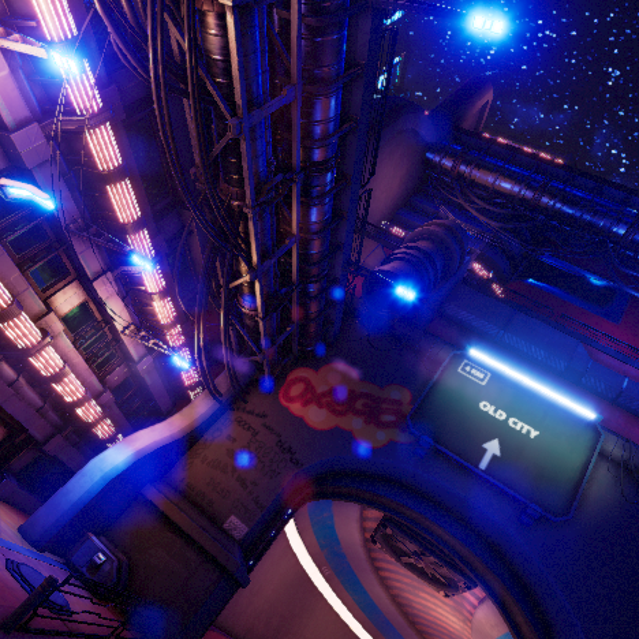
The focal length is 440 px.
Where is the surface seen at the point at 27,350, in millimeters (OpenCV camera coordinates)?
(-8943, 975, 12918)

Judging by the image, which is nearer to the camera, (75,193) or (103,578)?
(75,193)

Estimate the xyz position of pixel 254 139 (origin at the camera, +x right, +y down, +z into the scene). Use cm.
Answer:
(-178, -477, 1230)

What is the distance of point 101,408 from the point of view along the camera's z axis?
1726cm

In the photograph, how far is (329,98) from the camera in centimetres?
1317

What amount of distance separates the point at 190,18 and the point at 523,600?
77.2 feet

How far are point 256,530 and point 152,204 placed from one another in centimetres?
1398

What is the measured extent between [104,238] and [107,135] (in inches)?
107

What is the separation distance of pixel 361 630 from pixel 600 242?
41345mm

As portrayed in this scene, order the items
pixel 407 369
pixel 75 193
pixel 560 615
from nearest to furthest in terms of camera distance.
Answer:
1. pixel 75 193
2. pixel 560 615
3. pixel 407 369

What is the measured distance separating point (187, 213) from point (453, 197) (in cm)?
3774

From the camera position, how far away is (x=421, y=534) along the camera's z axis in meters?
22.8

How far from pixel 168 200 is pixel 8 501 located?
13.1 metres

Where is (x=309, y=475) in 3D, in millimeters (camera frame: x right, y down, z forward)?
(-507, 7564, 20292)

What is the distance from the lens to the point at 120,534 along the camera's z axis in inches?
652

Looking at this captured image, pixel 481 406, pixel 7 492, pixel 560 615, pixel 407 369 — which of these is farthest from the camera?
pixel 407 369

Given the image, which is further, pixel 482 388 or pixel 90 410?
pixel 482 388

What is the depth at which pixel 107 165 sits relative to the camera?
12701mm

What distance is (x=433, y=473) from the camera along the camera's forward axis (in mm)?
19385

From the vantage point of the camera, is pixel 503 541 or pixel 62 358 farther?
pixel 503 541

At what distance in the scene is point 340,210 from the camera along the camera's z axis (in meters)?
17.2

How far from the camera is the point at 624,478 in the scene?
19.7 metres

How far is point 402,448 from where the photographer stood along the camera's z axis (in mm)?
20077
